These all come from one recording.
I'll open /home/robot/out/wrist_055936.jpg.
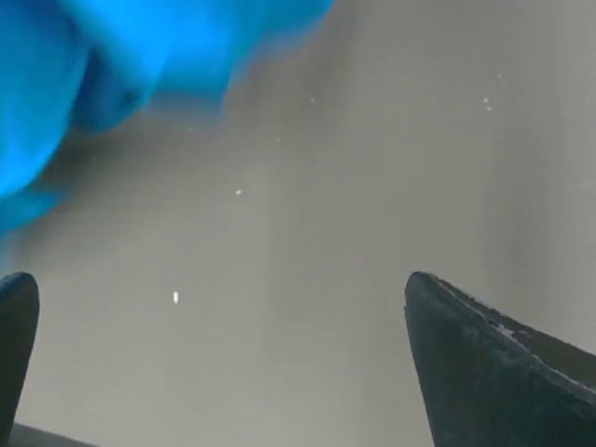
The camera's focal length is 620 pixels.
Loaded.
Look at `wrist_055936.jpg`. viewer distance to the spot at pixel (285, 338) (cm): 39.9
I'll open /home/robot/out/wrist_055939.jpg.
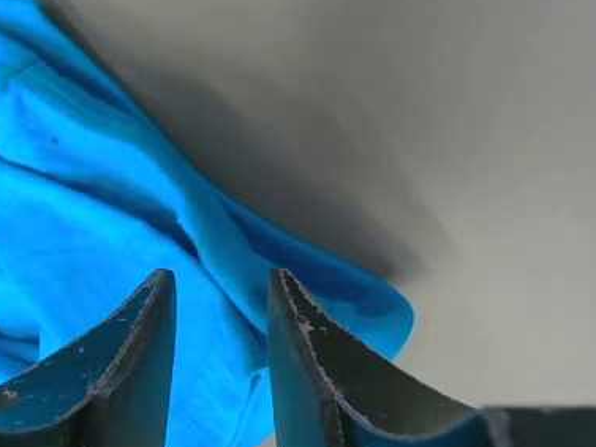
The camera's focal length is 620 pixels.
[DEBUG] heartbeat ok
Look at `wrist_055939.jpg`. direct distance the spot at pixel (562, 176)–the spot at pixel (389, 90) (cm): 4.6
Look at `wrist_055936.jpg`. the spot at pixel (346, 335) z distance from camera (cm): 38.0
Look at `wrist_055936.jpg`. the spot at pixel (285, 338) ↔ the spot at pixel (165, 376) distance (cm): 10.4
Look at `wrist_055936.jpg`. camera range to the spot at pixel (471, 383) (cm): 11.4
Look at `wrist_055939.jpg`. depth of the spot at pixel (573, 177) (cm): 15.3
